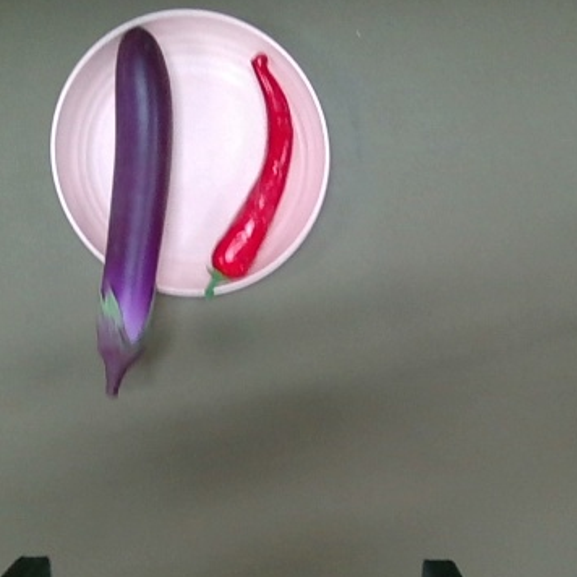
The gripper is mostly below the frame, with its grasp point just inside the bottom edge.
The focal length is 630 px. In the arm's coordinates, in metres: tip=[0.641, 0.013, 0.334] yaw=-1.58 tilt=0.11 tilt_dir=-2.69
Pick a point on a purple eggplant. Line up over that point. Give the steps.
Purple eggplant: pixel (135, 217)
Where the gripper would land: (244, 335)
Offset right in the image ≈ -0.072 m
Offset up in the image ≈ 0.092 m
Image right, in the arm's axes = (cos(yaw), sin(yaw)) = (cos(-1.58), sin(-1.58)) = (-0.009, -1.000)
Image up, in the arm's axes = (-sin(yaw), cos(yaw)) = (1.000, -0.009)
Move = offset right * image right + offset up * image up = -0.072 * (-0.009, -1.000) + 0.092 * (1.000, -0.009) = (0.093, 0.071) m
Target = tip + move = (0.641, 0.013) + (0.093, 0.071) = (0.734, 0.084) m
Length of the move = sqrt(0.093^2 + 0.071^2) = 0.117 m
Lined up already (within 0.02 m)? 0.117 >= 0.02, so no
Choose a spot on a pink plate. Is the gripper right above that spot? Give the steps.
Pink plate: pixel (211, 47)
Where the gripper would land: (244, 335)
Offset right in the image ≈ -0.018 m
Offset up in the image ≈ 0.212 m
Image right, in the arm's axes = (cos(yaw), sin(yaw)) = (cos(-1.58), sin(-1.58)) = (-0.009, -1.000)
Image up, in the arm's axes = (-sin(yaw), cos(yaw)) = (1.000, -0.009)
Move = offset right * image right + offset up * image up = -0.018 * (-0.009, -1.000) + 0.212 * (1.000, -0.009) = (0.212, 0.016) m
Target = tip + move = (0.641, 0.013) + (0.212, 0.016) = (0.853, 0.029) m
Length of the move = sqrt(0.212^2 + 0.016^2) = 0.213 m
Lined up (within 0.02 m)? 0.213 >= 0.02, so no
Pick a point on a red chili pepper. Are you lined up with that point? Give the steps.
Red chili pepper: pixel (235, 253)
Where the gripper would land: (244, 335)
Offset right in the image ≈ -0.005 m
Offset up in the image ≈ 0.065 m
Image right, in the arm's axes = (cos(yaw), sin(yaw)) = (cos(-1.58), sin(-1.58)) = (-0.009, -1.000)
Image up, in the arm's axes = (-sin(yaw), cos(yaw)) = (1.000, -0.009)
Move = offset right * image right + offset up * image up = -0.005 * (-0.009, -1.000) + 0.065 * (1.000, -0.009) = (0.065, 0.004) m
Target = tip + move = (0.641, 0.013) + (0.065, 0.004) = (0.706, 0.017) m
Length of the move = sqrt(0.065^2 + 0.004^2) = 0.065 m
Lined up (within 0.02 m)? 0.065 >= 0.02, so no
